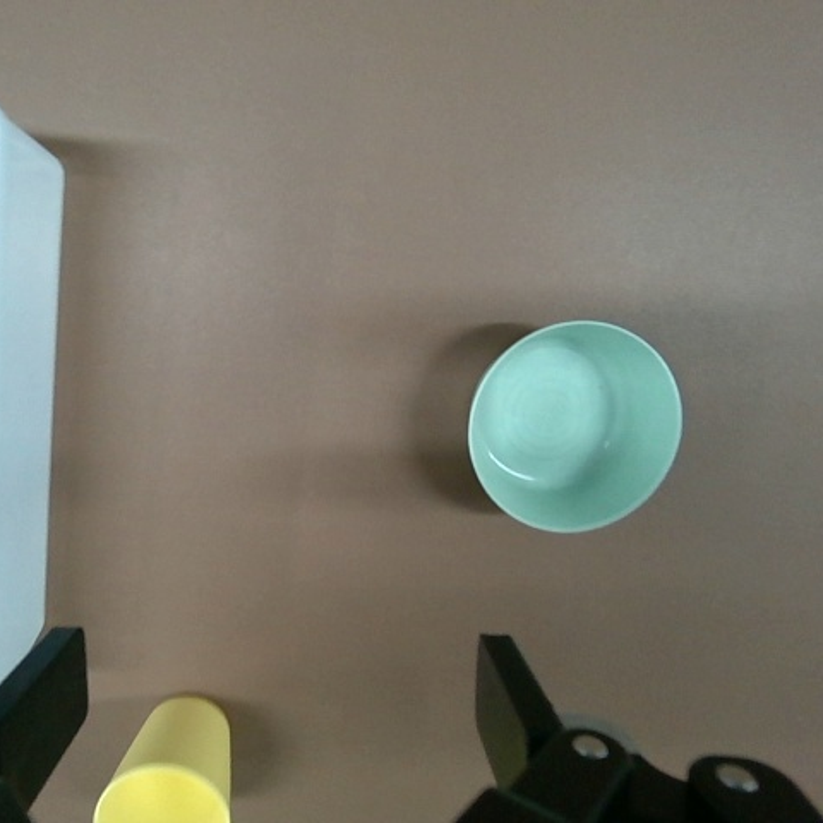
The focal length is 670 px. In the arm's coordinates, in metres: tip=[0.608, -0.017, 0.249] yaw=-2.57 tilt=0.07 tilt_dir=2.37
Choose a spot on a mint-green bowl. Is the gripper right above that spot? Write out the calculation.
Mint-green bowl: at (576, 410)
Spot straight below the gripper: (301, 455)
Error right in the image ≈ 0.171 m
Error up in the image ≈ 0.024 m
Image right, in the arm's axes = (cos(yaw), sin(yaw)) = (cos(-2.57), sin(-2.57)) = (-0.841, -0.541)
Image up, in the arm's axes = (-sin(yaw), cos(yaw)) = (0.541, -0.841)
Move = error right · image right + error up · image up = 0.171 · (-0.841, -0.541) + 0.024 · (0.541, -0.841) = (-0.131, -0.113) m
New position = tip + move = (0.608, -0.017) + (-0.131, -0.113) = (0.477, -0.130) m
Distance to move = √((-0.131)² + (-0.113)²) = 0.173 m
Lined up (within 0.02 m)? 0.173 ≥ 0.02, so no
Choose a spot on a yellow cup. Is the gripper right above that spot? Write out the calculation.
Yellow cup: at (172, 779)
Spot straight below the gripper: (301, 455)
Error right in the image ≈ -0.082 m
Error up in the image ≈ -0.188 m
Image right, in the arm's axes = (cos(yaw), sin(yaw)) = (cos(-2.57), sin(-2.57)) = (-0.841, -0.541)
Image up, in the arm's axes = (-sin(yaw), cos(yaw)) = (0.541, -0.841)
Move = error right · image right + error up · image up = -0.082 · (-0.841, -0.541) + (-0.188) · (0.541, -0.841) = (-0.033, 0.202) m
New position = tip + move = (0.608, -0.017) + (-0.033, 0.202) = (0.575, 0.185) m
Distance to move = √((-0.033)² + 0.202²) = 0.205 m
Lined up (within 0.02 m)? 0.205 ≥ 0.02, so no
